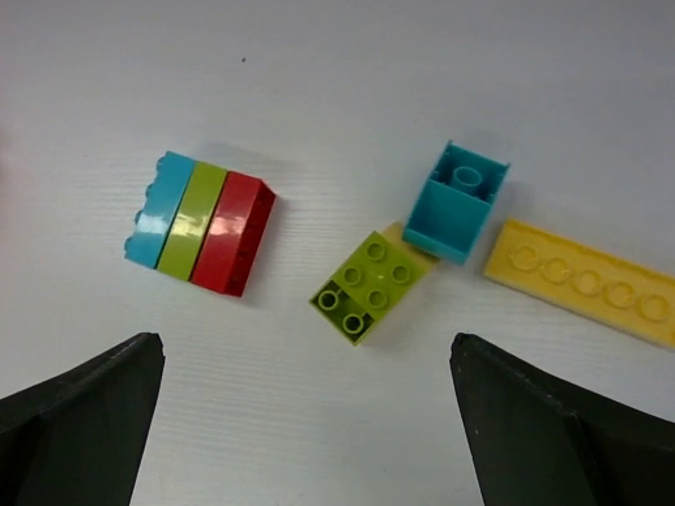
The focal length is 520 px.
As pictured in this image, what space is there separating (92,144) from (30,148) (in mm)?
45

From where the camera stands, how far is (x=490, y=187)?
24.5 cm

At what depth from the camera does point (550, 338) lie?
0.265 meters

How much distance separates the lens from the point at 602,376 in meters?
0.260

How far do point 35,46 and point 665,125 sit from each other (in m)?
0.380

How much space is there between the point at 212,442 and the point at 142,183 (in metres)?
0.159

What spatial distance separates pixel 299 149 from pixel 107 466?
0.221m

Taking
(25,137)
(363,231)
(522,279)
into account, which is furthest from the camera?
(25,137)

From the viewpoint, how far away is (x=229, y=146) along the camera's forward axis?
304mm

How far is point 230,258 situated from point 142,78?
0.469 feet

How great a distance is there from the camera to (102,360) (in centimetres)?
11.7

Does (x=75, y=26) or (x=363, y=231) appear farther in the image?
(x=75, y=26)

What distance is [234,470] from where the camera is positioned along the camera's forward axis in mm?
275

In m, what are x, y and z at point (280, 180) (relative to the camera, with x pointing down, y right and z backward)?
(-0.041, -0.033, -0.297)

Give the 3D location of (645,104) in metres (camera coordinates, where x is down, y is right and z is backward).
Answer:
(-0.076, 0.158, -0.277)

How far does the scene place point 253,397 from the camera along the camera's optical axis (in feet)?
0.918

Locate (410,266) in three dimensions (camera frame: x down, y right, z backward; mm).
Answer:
(7, 34, -241)

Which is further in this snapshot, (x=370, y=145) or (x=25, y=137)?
(x=25, y=137)

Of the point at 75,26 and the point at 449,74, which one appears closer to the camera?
the point at 449,74

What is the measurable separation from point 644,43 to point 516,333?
0.166 m

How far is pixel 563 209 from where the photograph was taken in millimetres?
274

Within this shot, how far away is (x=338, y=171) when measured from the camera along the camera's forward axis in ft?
0.961

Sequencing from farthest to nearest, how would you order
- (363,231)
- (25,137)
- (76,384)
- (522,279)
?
(25,137), (363,231), (522,279), (76,384)
